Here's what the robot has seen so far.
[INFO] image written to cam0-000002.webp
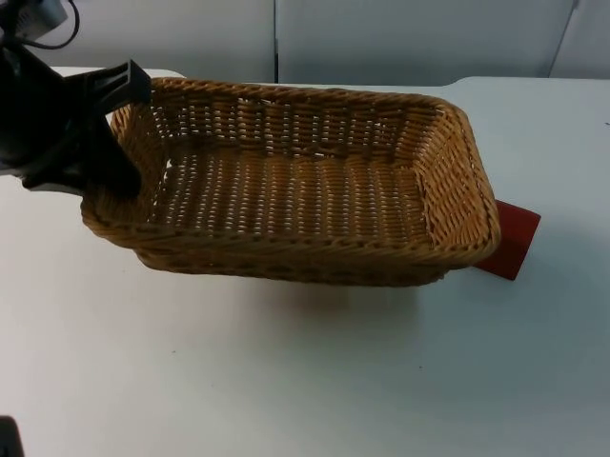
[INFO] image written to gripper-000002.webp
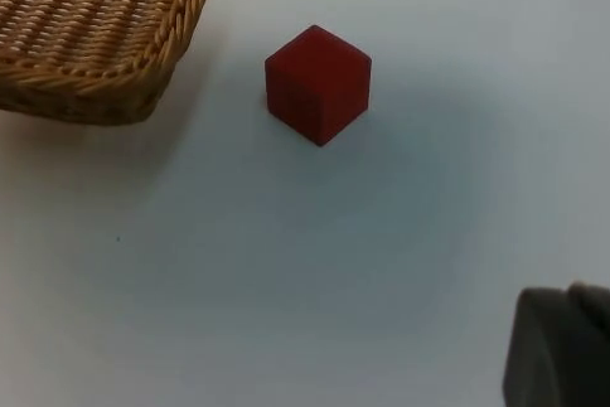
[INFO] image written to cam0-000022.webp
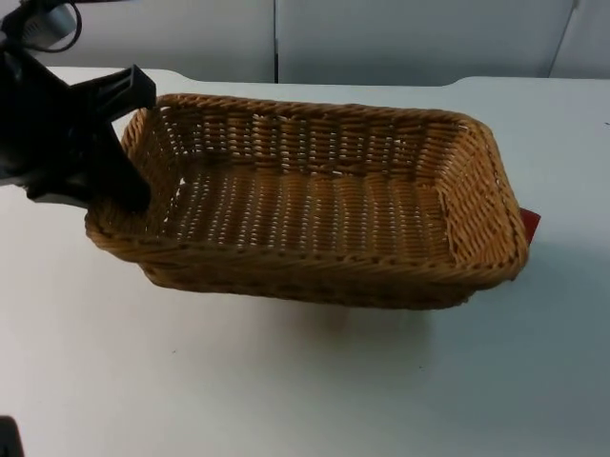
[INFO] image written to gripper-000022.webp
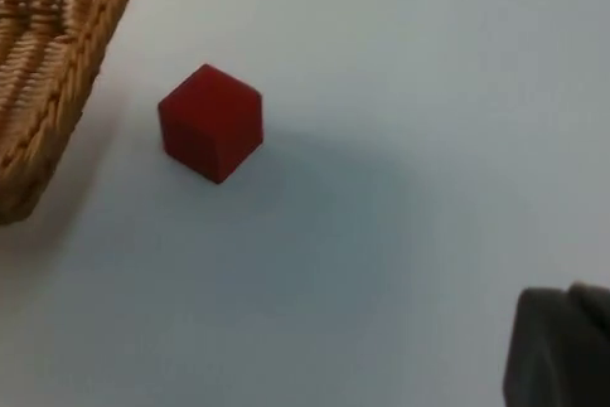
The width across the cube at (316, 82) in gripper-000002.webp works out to 0.073 m.
